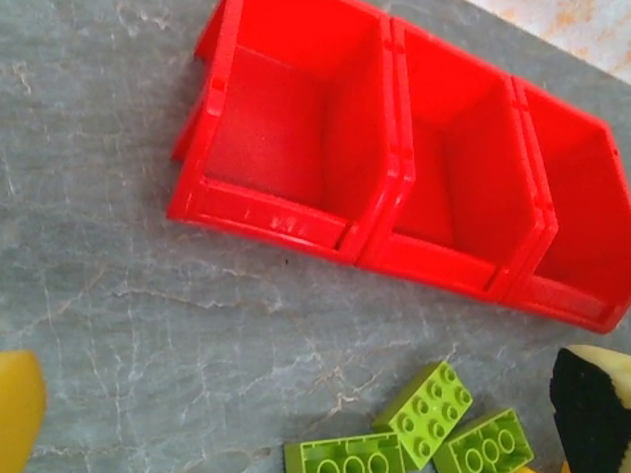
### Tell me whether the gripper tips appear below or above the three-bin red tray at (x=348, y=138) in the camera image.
Below

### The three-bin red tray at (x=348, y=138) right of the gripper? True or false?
True

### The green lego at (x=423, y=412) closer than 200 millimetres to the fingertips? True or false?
False

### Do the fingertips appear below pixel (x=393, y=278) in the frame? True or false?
True

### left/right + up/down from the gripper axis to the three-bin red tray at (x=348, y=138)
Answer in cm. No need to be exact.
right 4 / down 6

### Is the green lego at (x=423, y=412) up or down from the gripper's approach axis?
down

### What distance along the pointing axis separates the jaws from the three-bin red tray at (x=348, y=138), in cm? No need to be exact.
27

